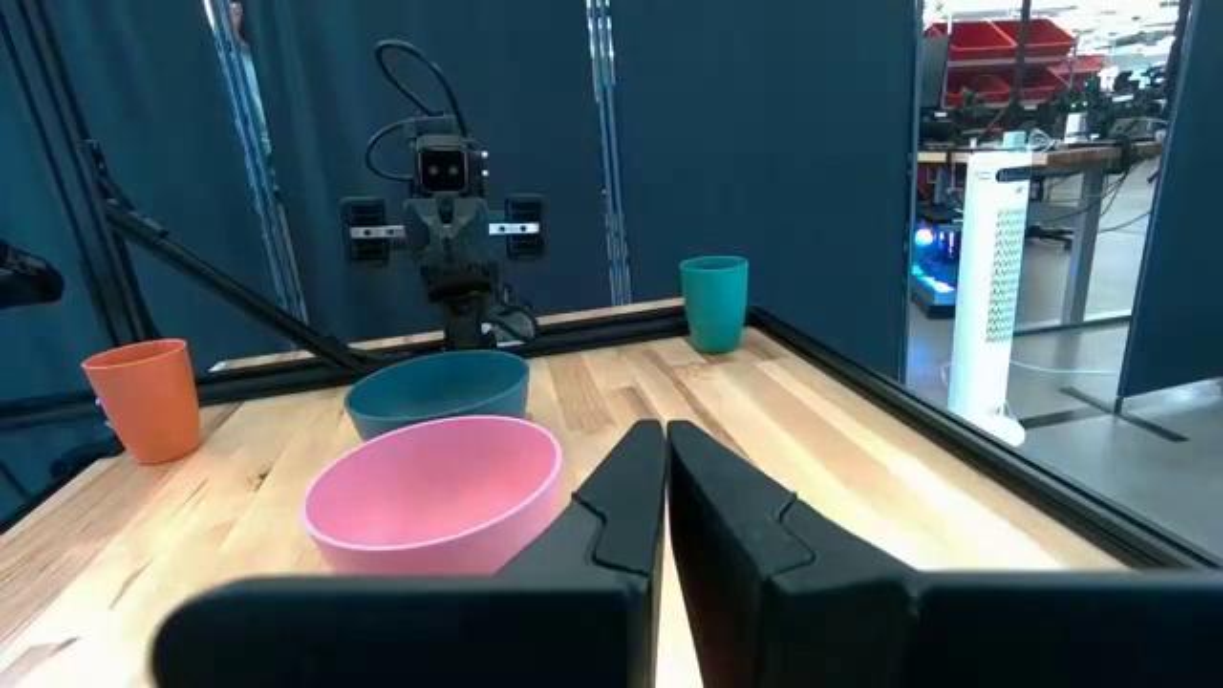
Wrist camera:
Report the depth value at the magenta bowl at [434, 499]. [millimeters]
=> The camera sees the magenta bowl at [434, 499] at a depth of 398 mm.
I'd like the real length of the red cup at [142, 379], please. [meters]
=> The maximum extent of the red cup at [142, 379] is roughly 0.114 m.
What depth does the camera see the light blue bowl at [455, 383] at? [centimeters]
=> Relative to the camera, the light blue bowl at [455, 383] sits at a depth of 57.5 cm.
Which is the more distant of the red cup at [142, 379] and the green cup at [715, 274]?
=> Comparing how far the red cup at [142, 379] and the green cup at [715, 274] are from the camera, the farther is the green cup.
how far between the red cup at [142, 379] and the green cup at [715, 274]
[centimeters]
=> The Euclidean distance from the red cup at [142, 379] to the green cup at [715, 274] measures 56.1 cm.
